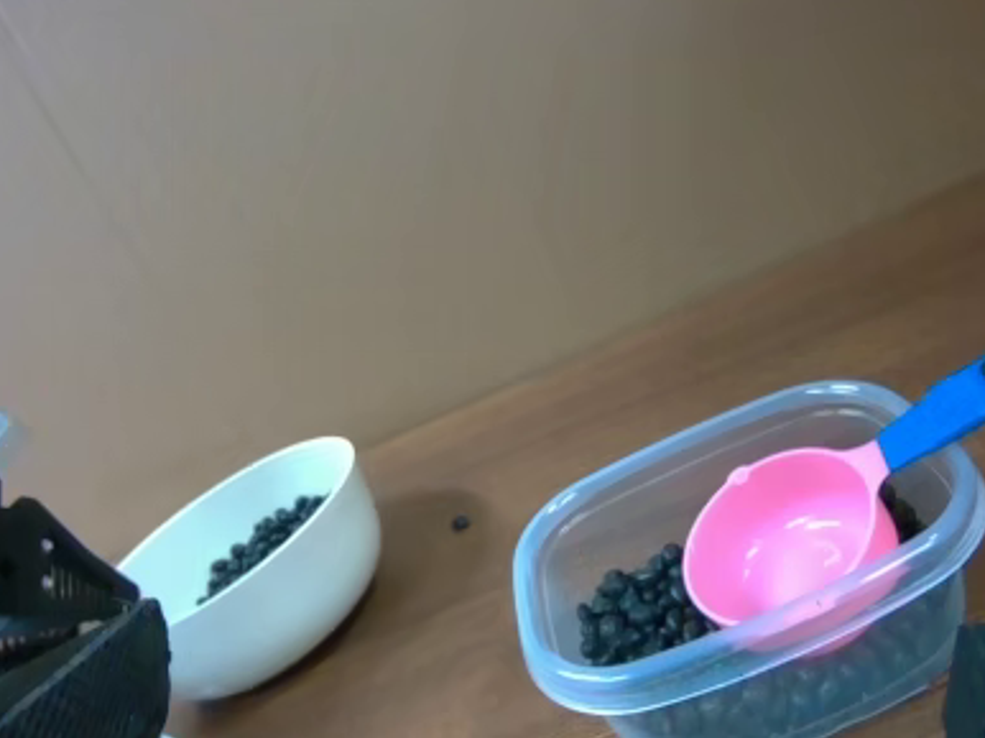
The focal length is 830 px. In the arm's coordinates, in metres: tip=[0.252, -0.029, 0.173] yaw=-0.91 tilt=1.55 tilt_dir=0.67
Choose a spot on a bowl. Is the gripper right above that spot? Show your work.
Bowl: pixel (241, 634)
Spot straight below the gripper: below the picture
Error right in the picture ≈ -0.230 m
Error up in the picture ≈ 0.223 m
Picture right, in the arm's axes = (cos(yaw), sin(yaw)) = (cos(-0.91), sin(-0.91)) = (0.614, -0.790)
Picture up, in the arm's axes = (-sin(yaw), cos(yaw)) = (0.790, 0.614)
Move = error right * picture right + error up * picture up = -0.230 * (0.614, -0.790) + 0.223 * (0.790, 0.614) = (0.035, 0.319) m
New position = tip + move = (0.252, -0.029) + (0.035, 0.319) = (0.287, 0.290) m
Length of the move = sqrt(0.035^2 + 0.319^2) = 0.321 m
Lined up (within 0.02 m)? 0.321 >= 0.02, so no
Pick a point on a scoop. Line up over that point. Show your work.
Scoop: pixel (792, 524)
Spot straight below the gripper: below the picture
Error right in the picture ≈ 0.029 m
Error up in the picture ≈ 0.175 m
Picture right, in the arm's axes = (cos(yaw), sin(yaw)) = (cos(-0.91), sin(-0.91)) = (0.614, -0.790)
Picture up, in the arm's axes = (-sin(yaw), cos(yaw)) = (0.790, 0.614)
Move = error right * picture right + error up * picture up = 0.029 * (0.614, -0.790) + 0.175 * (0.790, 0.614) = (0.156, 0.085) m
New position = tip + move = (0.252, -0.029) + (0.156, 0.085) = (0.408, 0.056) m
Length of the move = sqrt(0.156^2 + 0.085^2) = 0.178 m
Lined up before moving (within 0.02 m)? 0.178 >= 0.02, so no
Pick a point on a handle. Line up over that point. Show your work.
Handle: pixel (973, 394)
Spot straight below the gripper: below the picture
Error right in the picture ≈ 0.096 m
Error up in the picture ≈ 0.160 m
Picture right, in the arm's axes = (cos(yaw), sin(yaw)) = (cos(-0.91), sin(-0.91)) = (0.614, -0.790)
Picture up, in the arm's axes = (-sin(yaw), cos(yaw)) = (0.790, 0.614)
Move = error right * picture right + error up * picture up = 0.096 * (0.614, -0.790) + 0.160 * (0.790, 0.614) = (0.185, 0.022) m
New position = tip + move = (0.252, -0.029) + (0.185, 0.022) = (0.437, -0.007) m
Length of the move = sqrt(0.185^2 + 0.022^2) = 0.186 m
Lined up before moving (within 0.02 m)? 0.186 >= 0.02, so no
